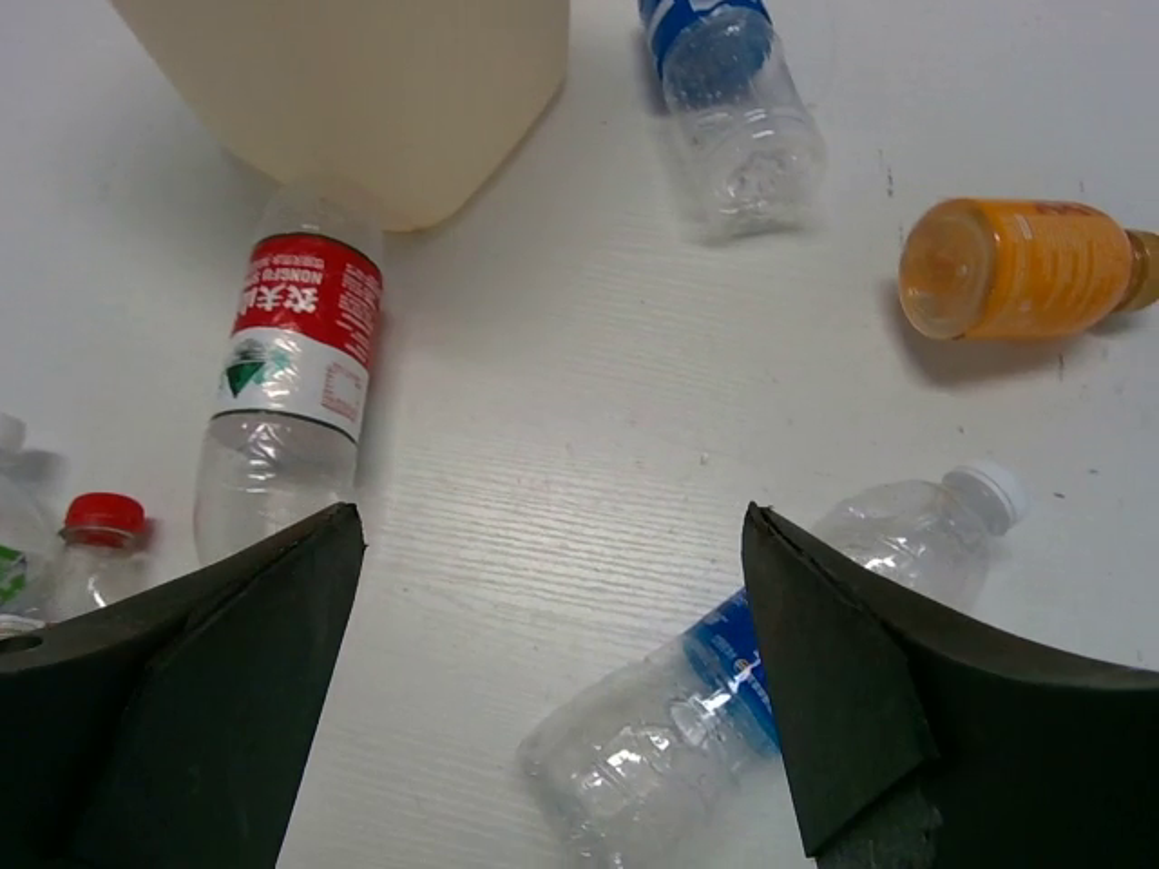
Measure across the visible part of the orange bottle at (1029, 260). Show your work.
Real size ≈ 5.9 cm
Opposite edges: (1029, 201), (1029, 337)
Size in pixels = 337 − 201 = 136 px
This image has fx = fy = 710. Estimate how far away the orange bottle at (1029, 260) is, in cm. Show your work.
Distance = focal length × real size ÷ size in pixels = 710 × 5.9 ÷ 136 = 30.8 cm
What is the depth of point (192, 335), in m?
0.37
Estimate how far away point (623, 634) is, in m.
0.31
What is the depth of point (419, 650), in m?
0.31
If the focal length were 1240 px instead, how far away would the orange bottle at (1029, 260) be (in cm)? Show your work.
Distance = focal length × real size ÷ size in pixels = 1240 × 5.9 ÷ 136 = 53.8 cm
